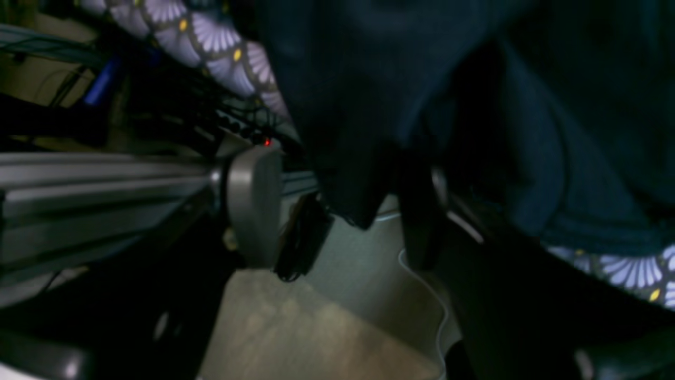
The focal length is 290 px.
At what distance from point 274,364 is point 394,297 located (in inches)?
19.59

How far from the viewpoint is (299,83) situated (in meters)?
0.123

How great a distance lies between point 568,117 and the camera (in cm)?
10.6

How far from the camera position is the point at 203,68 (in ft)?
0.535

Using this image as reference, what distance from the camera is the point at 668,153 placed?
0.338 feet

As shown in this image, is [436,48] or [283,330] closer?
[436,48]

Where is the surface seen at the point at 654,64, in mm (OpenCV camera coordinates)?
(112, -45, 100)

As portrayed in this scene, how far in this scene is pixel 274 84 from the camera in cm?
15.2

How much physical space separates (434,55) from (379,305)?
918mm

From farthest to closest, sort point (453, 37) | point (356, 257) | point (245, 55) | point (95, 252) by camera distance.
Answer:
point (356, 257)
point (95, 252)
point (245, 55)
point (453, 37)

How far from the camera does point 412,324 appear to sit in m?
0.897

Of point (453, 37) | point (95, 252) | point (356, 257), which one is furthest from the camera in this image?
point (356, 257)

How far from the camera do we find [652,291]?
0.124 m

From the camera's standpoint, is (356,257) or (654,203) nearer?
(654,203)

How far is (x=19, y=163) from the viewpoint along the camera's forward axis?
0.578 ft

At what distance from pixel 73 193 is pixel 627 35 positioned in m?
0.282

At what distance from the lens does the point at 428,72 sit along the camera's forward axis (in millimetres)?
104

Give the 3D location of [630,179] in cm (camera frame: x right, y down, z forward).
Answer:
(11.2, -0.4, 10.9)

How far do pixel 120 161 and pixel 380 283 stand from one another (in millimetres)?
808

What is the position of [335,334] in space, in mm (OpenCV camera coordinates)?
(-10, 476, 952)

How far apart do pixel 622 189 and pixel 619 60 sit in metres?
0.047

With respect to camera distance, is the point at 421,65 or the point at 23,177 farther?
the point at 23,177

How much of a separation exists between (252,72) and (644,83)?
16.6 centimetres
